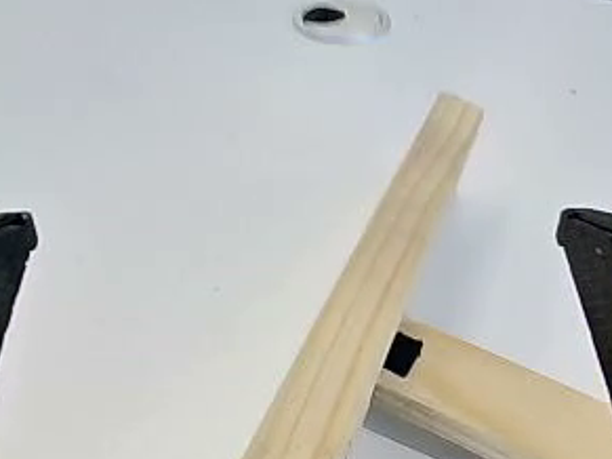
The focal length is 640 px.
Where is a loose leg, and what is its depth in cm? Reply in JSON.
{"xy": [320, 420], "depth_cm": 14.2}
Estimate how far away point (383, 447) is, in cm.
18.2
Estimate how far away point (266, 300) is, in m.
0.222
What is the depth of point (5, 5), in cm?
40.8
